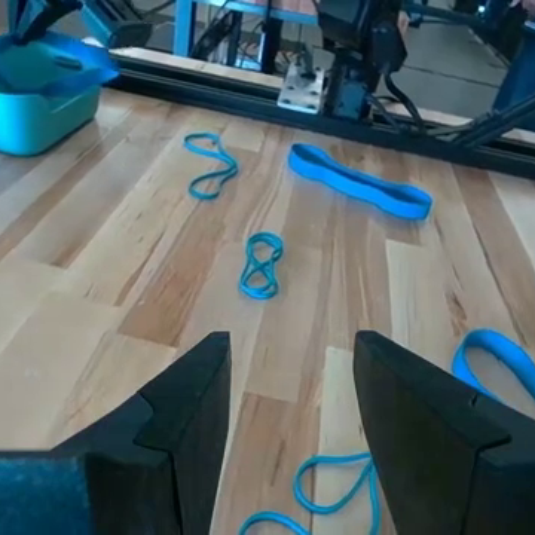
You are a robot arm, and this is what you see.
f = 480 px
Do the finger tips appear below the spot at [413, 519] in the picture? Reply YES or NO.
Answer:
NO
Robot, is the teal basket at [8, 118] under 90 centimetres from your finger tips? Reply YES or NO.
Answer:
YES
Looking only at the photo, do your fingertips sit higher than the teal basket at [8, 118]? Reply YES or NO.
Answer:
NO
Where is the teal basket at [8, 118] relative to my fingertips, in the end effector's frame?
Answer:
21.2 centimetres left, 4.0 centimetres up and 31.2 centimetres forward
